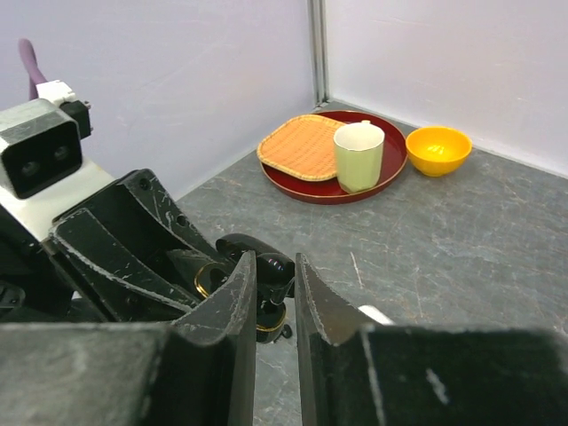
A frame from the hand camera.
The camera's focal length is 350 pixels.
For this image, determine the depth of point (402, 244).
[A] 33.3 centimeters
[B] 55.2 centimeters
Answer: [B] 55.2 centimeters
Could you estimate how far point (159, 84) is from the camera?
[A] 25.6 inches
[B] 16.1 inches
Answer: [A] 25.6 inches
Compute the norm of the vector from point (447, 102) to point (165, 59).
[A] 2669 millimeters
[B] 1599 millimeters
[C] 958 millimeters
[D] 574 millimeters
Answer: [D] 574 millimeters
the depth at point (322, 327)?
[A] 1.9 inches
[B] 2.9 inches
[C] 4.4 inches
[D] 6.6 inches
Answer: [B] 2.9 inches
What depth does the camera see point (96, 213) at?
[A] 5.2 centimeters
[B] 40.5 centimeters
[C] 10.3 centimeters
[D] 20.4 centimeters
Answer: [D] 20.4 centimeters
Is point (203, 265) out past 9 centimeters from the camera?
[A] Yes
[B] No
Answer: [A] Yes
